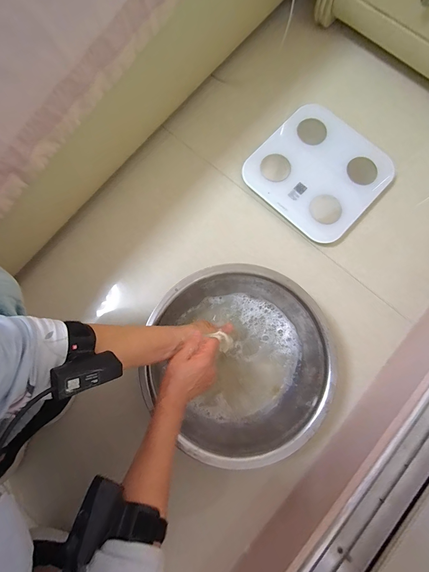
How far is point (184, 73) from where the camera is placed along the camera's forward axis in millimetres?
610

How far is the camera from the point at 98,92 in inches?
17.70

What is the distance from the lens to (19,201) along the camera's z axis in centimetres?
48.1

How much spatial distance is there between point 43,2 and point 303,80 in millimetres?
666

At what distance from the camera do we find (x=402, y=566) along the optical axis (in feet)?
1.165

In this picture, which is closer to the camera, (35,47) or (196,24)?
(35,47)

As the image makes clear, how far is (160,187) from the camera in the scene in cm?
68.0

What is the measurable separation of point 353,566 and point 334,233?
0.566 meters

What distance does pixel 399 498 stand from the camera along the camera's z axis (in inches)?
16.88

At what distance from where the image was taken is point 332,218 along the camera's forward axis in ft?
2.062

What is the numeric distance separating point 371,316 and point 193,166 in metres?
0.528

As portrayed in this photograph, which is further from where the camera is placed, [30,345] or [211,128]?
[211,128]

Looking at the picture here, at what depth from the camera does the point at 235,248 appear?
2.144ft

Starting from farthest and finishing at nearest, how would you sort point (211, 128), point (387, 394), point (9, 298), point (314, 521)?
point (211, 128) → point (387, 394) → point (314, 521) → point (9, 298)

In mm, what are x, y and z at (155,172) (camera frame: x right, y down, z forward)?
(-143, -277, 688)

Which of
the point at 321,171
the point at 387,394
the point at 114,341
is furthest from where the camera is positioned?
the point at 321,171

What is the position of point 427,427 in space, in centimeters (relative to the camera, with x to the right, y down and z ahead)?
(34.3, 22.7, 45.4)

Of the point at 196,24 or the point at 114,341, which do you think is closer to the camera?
the point at 114,341

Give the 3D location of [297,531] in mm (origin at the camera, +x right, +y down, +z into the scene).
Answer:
(136, 403, 464)

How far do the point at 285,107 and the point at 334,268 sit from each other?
47.3 cm

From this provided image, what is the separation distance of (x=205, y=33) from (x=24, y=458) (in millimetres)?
951

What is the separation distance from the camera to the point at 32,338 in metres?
0.292

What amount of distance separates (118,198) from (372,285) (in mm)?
609
